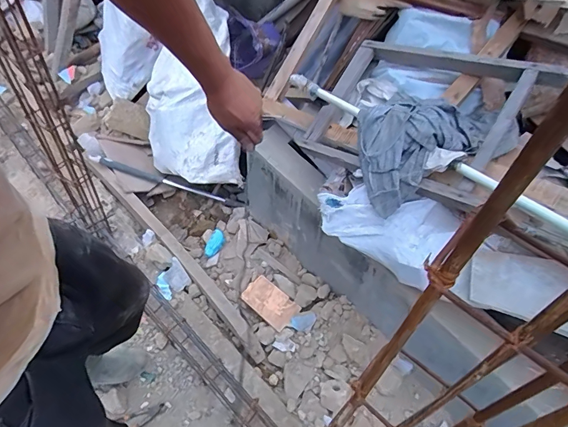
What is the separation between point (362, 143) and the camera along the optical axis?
0.921 metres

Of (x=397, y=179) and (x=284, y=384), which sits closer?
(x=397, y=179)

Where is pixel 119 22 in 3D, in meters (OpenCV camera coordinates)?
(-0.682, -0.789, 1.574)

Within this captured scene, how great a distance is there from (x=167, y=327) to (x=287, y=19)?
118.0cm

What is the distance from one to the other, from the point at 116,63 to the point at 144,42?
0.208m

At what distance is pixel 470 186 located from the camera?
0.835 m

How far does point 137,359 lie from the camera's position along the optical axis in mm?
1194

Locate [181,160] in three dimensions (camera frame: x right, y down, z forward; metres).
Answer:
(-0.413, -0.213, 1.535)

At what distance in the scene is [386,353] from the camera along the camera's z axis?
0.300 meters

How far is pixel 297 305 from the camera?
1.354 meters

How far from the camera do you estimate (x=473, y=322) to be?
35.88 inches

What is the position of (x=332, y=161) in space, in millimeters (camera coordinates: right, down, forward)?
(136, -144, 1063)

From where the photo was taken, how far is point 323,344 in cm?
127.4

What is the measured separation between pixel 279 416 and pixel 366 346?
346 millimetres

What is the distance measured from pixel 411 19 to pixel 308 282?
36.06 inches

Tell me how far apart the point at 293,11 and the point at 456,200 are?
37.30 inches

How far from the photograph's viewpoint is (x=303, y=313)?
132.6 cm

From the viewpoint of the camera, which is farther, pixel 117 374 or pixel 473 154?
pixel 117 374

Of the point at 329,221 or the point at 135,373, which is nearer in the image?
the point at 329,221

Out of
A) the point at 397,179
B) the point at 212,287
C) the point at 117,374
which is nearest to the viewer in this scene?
the point at 397,179

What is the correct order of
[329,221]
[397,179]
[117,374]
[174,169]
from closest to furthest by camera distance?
[397,179] → [329,221] → [117,374] → [174,169]

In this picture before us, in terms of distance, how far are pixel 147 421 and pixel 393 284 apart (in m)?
0.822

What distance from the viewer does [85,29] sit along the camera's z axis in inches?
85.48
